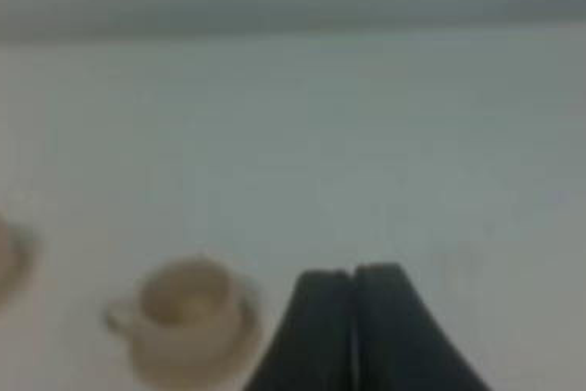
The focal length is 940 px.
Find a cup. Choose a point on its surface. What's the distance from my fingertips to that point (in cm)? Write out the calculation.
Where the fingertips would meet: at (341, 313), depth ≈ 12.0 cm
Cup: at (185, 312), depth ≈ 48.8 cm
Ahead = object depth − fingertip depth = 48.8 − 12.0 = 36.8 cm
Right of the fingertips ≈ -6.6 cm
Down from the fingertips ≈ 9.3 cm
Total distance = √(ahead² + right² + down²) = √(36.8² + (-6.6)² + 9.3²) = 38.5 cm
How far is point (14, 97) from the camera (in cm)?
69.1
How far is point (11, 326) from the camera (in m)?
0.51
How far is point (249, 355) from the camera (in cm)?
47.8
